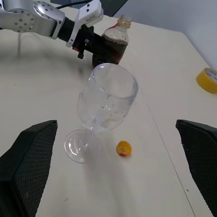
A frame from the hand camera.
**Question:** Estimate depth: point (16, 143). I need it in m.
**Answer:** 0.068 m

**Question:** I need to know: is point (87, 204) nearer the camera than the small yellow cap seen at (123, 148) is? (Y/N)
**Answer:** Y

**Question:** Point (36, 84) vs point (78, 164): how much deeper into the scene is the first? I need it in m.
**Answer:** 0.071 m

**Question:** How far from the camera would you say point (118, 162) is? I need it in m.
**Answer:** 0.340 m

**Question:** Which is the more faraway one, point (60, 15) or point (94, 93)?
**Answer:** point (60, 15)

